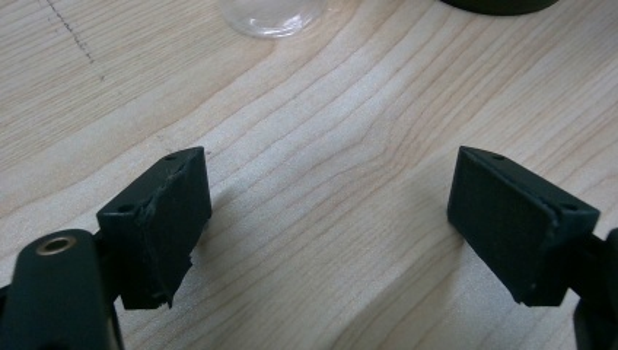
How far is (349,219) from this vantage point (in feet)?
0.330

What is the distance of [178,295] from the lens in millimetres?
91

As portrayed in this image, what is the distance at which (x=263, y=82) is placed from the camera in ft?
0.403

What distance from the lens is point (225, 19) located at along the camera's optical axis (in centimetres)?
13.7

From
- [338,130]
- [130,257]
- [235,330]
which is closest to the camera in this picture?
[130,257]

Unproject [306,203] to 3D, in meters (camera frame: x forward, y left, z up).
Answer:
(0.103, 0.001, -0.009)

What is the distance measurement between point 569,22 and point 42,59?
223 millimetres

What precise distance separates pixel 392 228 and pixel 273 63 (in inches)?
3.10

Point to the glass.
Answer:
(273,18)

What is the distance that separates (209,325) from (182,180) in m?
0.042

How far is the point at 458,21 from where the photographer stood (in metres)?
0.138

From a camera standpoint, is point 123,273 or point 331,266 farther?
point 331,266

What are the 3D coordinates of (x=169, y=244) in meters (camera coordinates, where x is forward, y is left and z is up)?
(0.070, 0.031, -0.015)

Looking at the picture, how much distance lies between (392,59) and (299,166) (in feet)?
0.203

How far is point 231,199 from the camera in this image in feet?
0.338

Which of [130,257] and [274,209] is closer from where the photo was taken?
[130,257]

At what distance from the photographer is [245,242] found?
0.097 m

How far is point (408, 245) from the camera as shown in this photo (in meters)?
0.097
